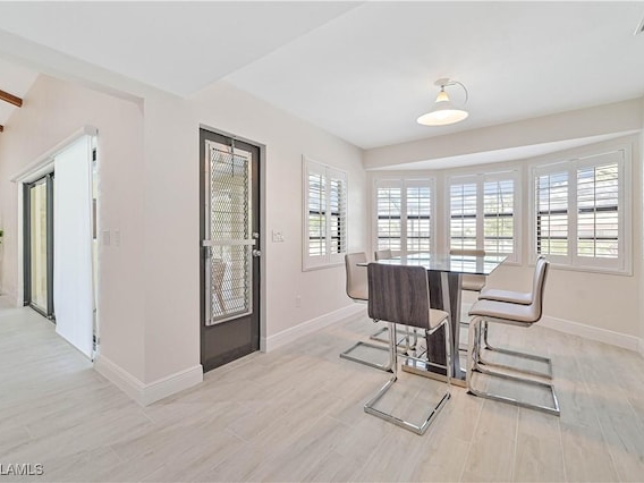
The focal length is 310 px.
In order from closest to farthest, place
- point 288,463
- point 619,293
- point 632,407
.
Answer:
point 288,463 → point 632,407 → point 619,293

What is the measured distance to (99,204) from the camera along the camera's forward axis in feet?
8.92

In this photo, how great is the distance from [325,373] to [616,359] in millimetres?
2744

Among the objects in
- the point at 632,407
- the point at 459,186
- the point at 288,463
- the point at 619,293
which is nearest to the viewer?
the point at 288,463

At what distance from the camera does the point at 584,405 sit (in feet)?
6.91

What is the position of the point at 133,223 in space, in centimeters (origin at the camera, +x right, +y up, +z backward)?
(-140, 13, -232)

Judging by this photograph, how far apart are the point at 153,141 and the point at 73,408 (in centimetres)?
195

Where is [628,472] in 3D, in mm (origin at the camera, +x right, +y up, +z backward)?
(1539, -1155, -1520)

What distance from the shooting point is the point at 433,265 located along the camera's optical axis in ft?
8.47

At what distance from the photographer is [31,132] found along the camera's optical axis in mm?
4414

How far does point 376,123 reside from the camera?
375 cm

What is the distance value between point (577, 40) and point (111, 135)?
3.53 meters

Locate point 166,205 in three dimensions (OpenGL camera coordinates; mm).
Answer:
(-1154, 266, -2322)

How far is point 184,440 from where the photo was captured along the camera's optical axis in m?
1.83

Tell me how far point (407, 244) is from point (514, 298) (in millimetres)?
2363

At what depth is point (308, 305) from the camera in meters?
3.72

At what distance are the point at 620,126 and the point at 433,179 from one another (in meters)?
2.21

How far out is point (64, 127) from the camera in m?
3.34

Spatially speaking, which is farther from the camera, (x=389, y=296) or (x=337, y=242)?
(x=337, y=242)

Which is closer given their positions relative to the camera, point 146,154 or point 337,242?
point 146,154

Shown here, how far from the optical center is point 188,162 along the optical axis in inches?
96.9

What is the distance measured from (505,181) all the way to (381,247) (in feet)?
6.60

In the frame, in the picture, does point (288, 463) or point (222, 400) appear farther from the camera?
point (222, 400)
